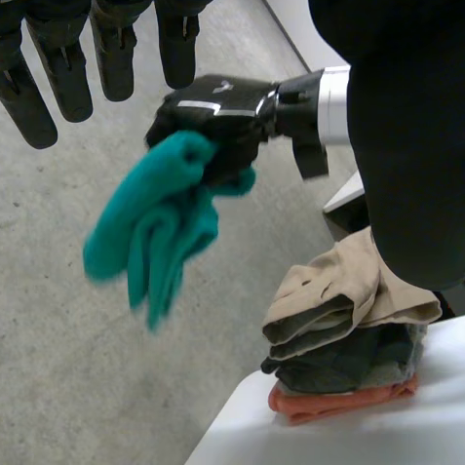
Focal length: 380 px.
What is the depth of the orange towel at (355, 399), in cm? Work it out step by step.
True size ≈ 21.5 cm
Opposite edges: (269, 404), (408, 397)
Apparent size = √((408 − 269)² + (404 − 397)²) = 139 px
Depth = focal length × true size ÷ apparent size = 380 × 21.5 ÷ 139 = 58.8 cm
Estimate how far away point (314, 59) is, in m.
2.420
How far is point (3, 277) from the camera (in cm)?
65.5
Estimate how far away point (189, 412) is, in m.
0.794
